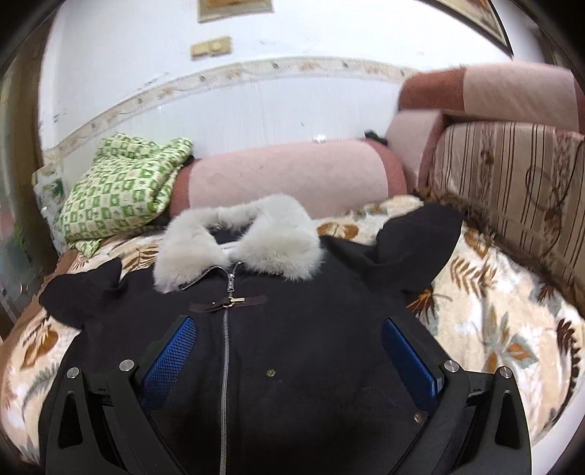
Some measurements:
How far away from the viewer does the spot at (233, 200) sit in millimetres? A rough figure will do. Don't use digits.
Six hundred thirty-three millimetres
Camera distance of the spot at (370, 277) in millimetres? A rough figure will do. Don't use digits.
Three hundred twenty-five millimetres
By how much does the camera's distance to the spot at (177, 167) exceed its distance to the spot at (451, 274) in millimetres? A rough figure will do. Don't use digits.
Three hundred forty-seven millimetres
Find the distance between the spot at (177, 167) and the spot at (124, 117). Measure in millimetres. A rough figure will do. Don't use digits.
Four hundred sixty-two millimetres
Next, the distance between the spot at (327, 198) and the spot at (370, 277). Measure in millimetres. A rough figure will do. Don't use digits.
Three hundred ninety-four millimetres
